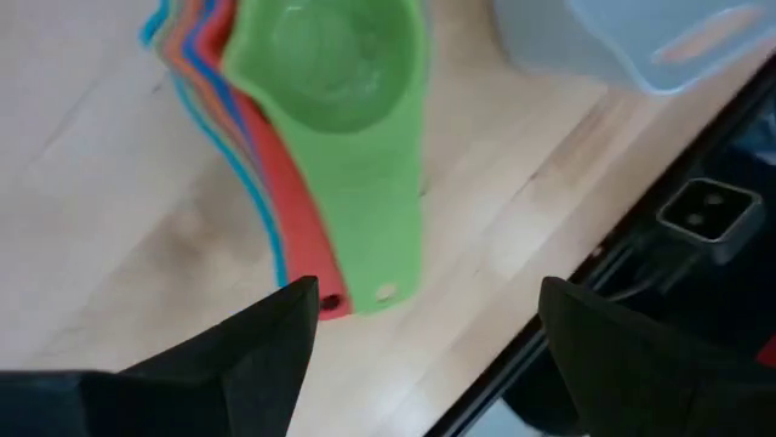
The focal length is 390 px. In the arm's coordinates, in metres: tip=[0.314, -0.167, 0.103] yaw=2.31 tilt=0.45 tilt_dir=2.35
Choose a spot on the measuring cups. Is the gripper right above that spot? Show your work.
Measuring cups: at (327, 73)
Spot straight below the gripper: (372, 244)
Offset right in the picture: about -0.012 m
Offset up in the picture: about 0.058 m
Picture right, in the arm's axes = (cos(yaw), sin(yaw)) = (cos(2.31), sin(2.31)) = (-0.674, 0.739)
Picture up, in the arm's axes = (-sin(yaw), cos(yaw)) = (-0.739, -0.674)
Move = offset right * picture right + offset up * picture up = -0.012 * (-0.674, 0.739) + 0.058 * (-0.739, -0.674) = (-0.035, -0.048) m
New position = tip + move = (0.314, -0.167) + (-0.035, -0.048) = (0.279, -0.215) m
Length of the move = sqrt((-0.035)^2 + (-0.048)^2) = 0.059 m
Lined up (within 0.02 m)? 0.059 >= 0.02, so no
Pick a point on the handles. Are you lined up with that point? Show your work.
Handles: at (369, 285)
Spot straight below the gripper: (372, 244)
Offset right in the picture: about 0.001 m
Offset up in the picture: about -0.020 m
Picture right, in the arm's axes = (cos(yaw), sin(yaw)) = (cos(2.31), sin(2.31)) = (-0.674, 0.739)
Picture up, in the arm's axes = (-sin(yaw), cos(yaw)) = (-0.739, -0.674)
Move = offset right * picture right + offset up * picture up = 0.001 * (-0.674, 0.739) + (-0.020) * (-0.739, -0.674) = (0.014, 0.014) m
New position = tip + move = (0.314, -0.167) + (0.014, 0.014) = (0.328, -0.153) m
Length of the move = sqrt(0.014^2 + 0.014^2) = 0.01980 m
Lined up (within 0.02 m)? 0.01980 < 0.02, so yes
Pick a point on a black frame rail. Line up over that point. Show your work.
Black frame rail: at (635, 222)
Spot straight below the gripper: (372, 244)
Offset right in the picture: about 0.234 m
Offset up in the picture: about -0.042 m, ignoring height (the point only appears above the landing spot because of the viewpoint)
Picture right, in the arm's axes = (cos(yaw), sin(yaw)) = (cos(2.31), sin(2.31)) = (-0.674, 0.739)
Picture up, in the arm's axes = (-sin(yaw), cos(yaw)) = (-0.739, -0.674)
Move = offset right * picture right + offset up * picture up = 0.234 * (-0.674, 0.739) + (-0.042) * (-0.739, -0.674) = (-0.127, 0.201) m
New position = tip + move = (0.314, -0.167) + (-0.127, 0.201) = (0.187, 0.034) m
Length of the move = sqrt((-0.127)^2 + 0.201^2) = 0.238 m
Lined up to begin with (within 0.02 m)? 0.238 >= 0.02, so no
